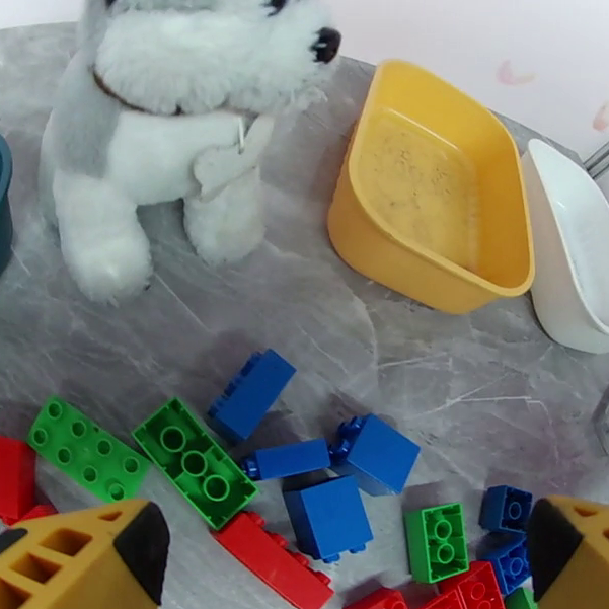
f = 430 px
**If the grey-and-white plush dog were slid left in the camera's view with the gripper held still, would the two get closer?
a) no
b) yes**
a)

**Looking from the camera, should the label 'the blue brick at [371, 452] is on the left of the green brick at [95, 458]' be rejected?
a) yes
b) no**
a)

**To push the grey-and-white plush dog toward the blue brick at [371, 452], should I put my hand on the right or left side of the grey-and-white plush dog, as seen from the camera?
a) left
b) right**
a)

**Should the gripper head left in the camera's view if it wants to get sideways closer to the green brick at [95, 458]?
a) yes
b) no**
a)

